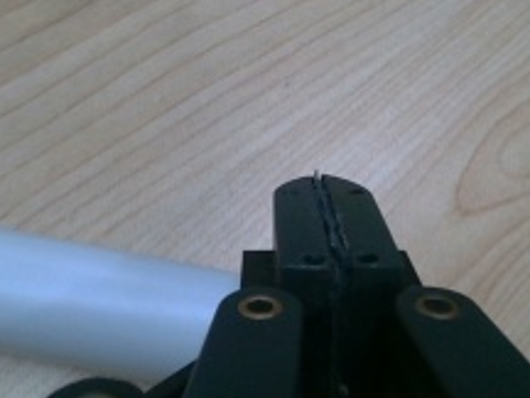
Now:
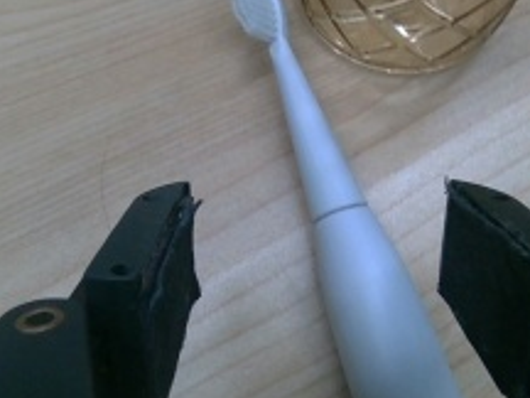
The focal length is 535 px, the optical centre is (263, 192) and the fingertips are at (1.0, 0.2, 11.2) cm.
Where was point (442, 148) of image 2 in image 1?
[116, 26]
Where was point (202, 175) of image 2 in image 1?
out of view
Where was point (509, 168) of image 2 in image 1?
[184, 37]
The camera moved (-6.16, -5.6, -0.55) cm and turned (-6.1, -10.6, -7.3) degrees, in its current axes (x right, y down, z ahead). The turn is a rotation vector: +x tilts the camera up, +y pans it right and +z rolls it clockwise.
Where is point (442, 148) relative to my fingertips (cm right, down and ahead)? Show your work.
Match in image 1: (116, 26)
Lens distortion: small
Without the rotation = (116, 26) rotated by (6.1, 10.6, 7.3) degrees = (240, -44)
Parallax in x = 240 - 442 = -202 px
Pixels from centre = 240 - 263 = -23 px
Depth = (focal length · move right - pixels from centre · move ahead) / parallax = (535 · (-6.16) - (-23) · (-0.55)) / (-202) = (-3295.6 - 12.65) / (-202) = -3308.25 / (-202) = 16.4 cm
Right of the camera = (x - centre x) · depth / focal length = (442 - 263) · 16.4 / 535 = 5.5 cm
Down from the camera = (y - centre y) · depth / focal length = (148 - 192) · 16.4 / 535 = -1.3 cm
Offset = (right, down, depth) - fingertips = (5.5, -1.3, 16.4) - (1.0, 0.2, 11.2) = (4.5, -1.5, 5.2) cm
Between the fingers? no
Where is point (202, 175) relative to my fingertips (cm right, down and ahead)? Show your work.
Match in image 1: out of view, so can't triangulate
Depth ≈ 16.2 cm
Right of the camera = (x - centre x) · depth / focal length = (202 - 263) · 16.2 / 535 = -1.8 cm
Down from the camera = (y - centre y) · depth / focal length = (175 - 192) · 16.2 / 535 = -0.5 cm
Offset = (right, down, depth) - fingertips = (-1.8, -0.5, 16.2) - (1.0, 0.2, 11.2) = (-2.8, -0.7, 5.0) cm
Between the fingers? no
